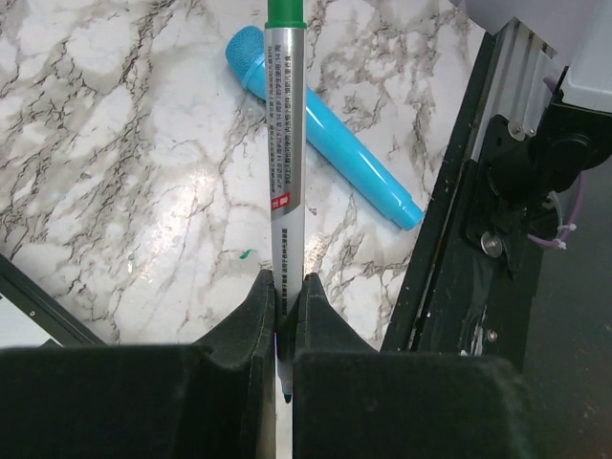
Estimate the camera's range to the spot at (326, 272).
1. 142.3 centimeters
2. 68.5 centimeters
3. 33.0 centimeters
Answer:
3
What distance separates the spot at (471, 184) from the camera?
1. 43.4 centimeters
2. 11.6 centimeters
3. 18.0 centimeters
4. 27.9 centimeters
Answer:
1
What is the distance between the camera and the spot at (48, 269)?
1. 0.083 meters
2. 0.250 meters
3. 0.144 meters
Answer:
2
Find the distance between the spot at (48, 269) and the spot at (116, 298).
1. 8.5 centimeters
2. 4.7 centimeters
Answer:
2
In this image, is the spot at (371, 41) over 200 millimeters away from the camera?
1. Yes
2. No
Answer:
1
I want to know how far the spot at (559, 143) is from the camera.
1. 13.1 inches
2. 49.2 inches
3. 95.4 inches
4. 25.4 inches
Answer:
1
